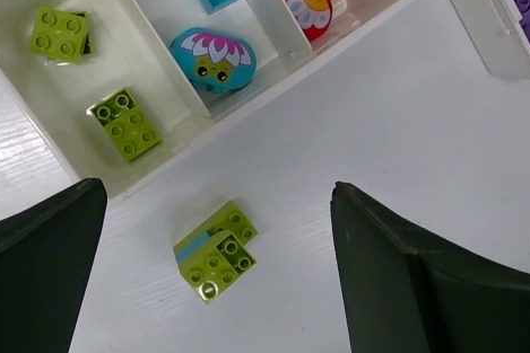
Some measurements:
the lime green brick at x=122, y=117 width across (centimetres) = 3.0
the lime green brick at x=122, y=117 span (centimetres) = 4.8
